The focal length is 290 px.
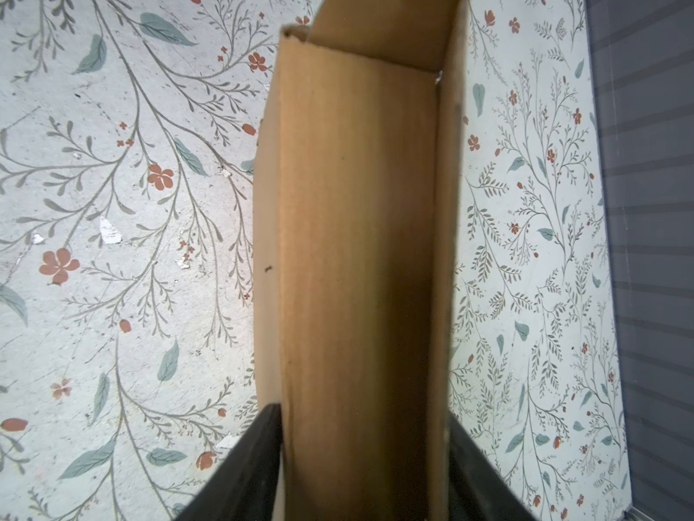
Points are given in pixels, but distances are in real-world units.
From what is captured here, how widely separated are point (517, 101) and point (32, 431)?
48.7 cm

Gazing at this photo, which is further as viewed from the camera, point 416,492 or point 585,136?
point 585,136

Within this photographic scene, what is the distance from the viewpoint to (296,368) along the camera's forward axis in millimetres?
77

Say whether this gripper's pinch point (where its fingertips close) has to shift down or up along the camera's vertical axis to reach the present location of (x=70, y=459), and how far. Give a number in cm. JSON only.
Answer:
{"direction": "down", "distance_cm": 6.6}

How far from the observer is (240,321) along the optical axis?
0.734ft

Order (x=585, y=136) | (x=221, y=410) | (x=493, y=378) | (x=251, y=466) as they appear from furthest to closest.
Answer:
(x=585, y=136) → (x=493, y=378) → (x=221, y=410) → (x=251, y=466)

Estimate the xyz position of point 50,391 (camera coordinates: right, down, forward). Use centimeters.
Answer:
(-17.8, 7.4, 18.4)

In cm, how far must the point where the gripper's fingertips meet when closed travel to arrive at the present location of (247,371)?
15.8

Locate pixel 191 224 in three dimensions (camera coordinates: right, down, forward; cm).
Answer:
(-10.8, -2.4, 20.8)

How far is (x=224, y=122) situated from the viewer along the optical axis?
21.2 centimetres

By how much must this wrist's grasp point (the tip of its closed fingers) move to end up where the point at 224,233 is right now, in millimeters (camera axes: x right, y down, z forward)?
(-94, -67, 120)

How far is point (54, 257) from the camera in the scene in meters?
0.18

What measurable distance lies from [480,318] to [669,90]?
369 millimetres

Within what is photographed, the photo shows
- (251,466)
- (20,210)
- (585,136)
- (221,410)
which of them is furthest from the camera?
(585,136)

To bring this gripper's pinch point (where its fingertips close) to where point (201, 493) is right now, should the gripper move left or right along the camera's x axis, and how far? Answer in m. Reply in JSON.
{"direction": "left", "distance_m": 0.034}

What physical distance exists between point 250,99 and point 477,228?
0.805ft

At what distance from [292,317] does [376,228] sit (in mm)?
31

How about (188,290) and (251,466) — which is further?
(188,290)

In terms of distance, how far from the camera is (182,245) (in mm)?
207

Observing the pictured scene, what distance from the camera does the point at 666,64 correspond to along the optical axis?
1.131 feet

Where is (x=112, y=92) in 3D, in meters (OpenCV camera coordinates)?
(-0.146, -0.098, 0.187)

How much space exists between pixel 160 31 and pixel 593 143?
1.660 feet

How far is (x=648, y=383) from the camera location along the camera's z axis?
1.491 feet

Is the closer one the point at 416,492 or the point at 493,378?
the point at 416,492

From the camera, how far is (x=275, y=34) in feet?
0.73

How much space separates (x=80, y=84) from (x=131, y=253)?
0.10 m

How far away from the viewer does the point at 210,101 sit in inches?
8.17
